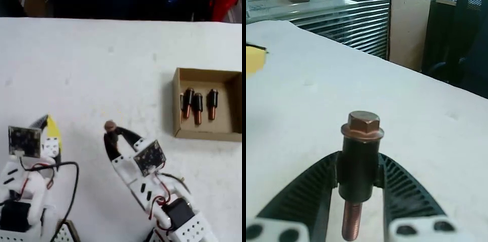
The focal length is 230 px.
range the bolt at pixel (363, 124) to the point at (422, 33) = 133.8 cm
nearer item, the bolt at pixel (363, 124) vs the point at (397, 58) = the bolt at pixel (363, 124)
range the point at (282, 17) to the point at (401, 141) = 67.9 cm
